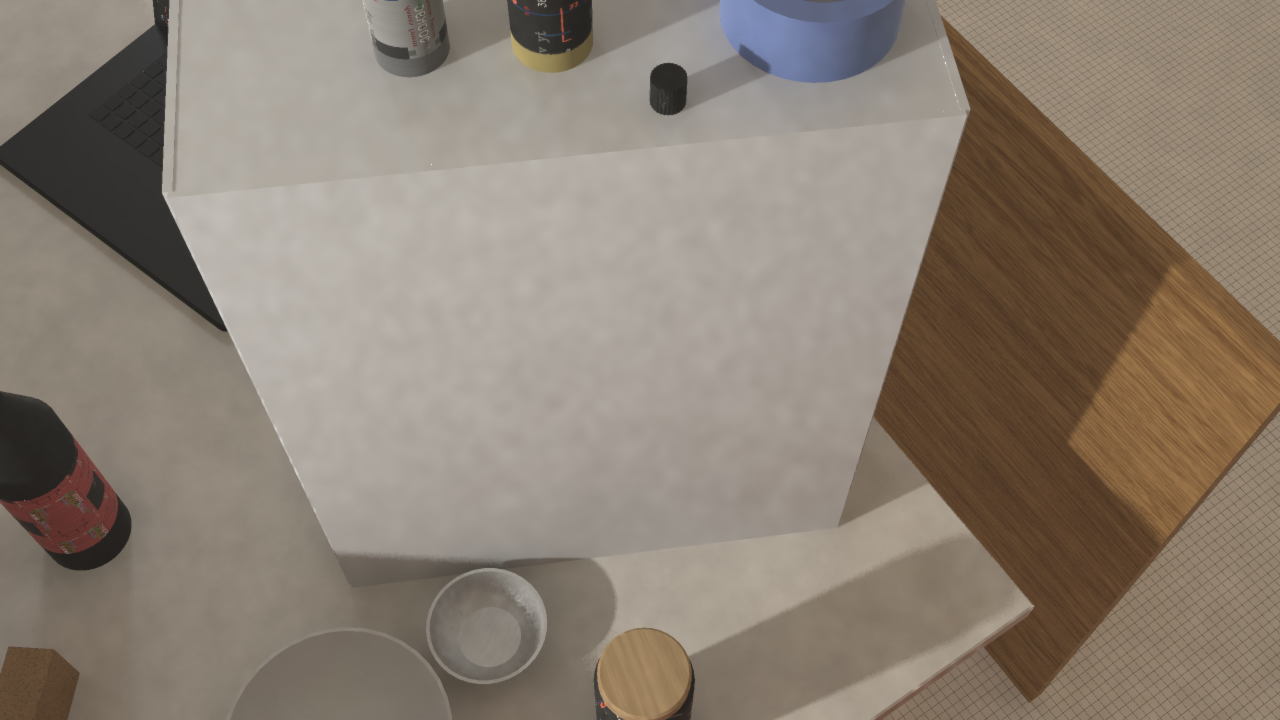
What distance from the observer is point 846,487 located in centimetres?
121.5

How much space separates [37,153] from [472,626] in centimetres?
70.0

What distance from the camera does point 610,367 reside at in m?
0.981

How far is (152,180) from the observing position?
146.7 cm

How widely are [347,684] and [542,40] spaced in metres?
0.647

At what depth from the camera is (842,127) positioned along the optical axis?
785 mm

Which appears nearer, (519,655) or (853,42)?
(853,42)

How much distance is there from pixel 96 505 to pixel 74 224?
376 mm

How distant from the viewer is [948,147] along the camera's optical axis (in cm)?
81.3

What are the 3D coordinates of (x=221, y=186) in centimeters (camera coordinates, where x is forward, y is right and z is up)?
(76.3, -22.4, 9.3)

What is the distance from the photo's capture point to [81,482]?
46.20 inches

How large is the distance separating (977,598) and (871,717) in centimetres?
14.7

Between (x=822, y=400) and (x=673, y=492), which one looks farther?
(x=673, y=492)

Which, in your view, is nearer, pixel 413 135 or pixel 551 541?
pixel 413 135

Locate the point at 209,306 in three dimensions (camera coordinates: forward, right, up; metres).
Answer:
(1.391, -0.420, 0.052)

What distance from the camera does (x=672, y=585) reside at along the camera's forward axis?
4.143 feet

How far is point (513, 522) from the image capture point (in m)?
1.185

